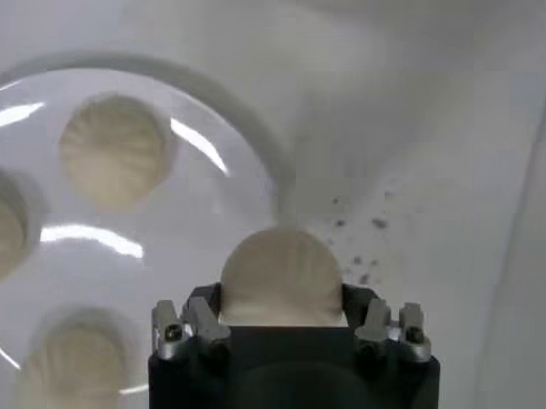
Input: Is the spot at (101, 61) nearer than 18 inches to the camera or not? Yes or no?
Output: Yes
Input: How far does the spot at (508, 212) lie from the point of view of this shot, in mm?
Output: Roughly 430 millimetres
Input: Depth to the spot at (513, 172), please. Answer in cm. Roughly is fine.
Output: Roughly 43 centimetres
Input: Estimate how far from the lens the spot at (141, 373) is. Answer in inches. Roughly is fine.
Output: Roughly 14 inches
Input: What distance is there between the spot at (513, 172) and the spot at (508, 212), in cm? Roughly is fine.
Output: Roughly 5 centimetres
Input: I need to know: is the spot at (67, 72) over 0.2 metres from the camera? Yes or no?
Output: Yes
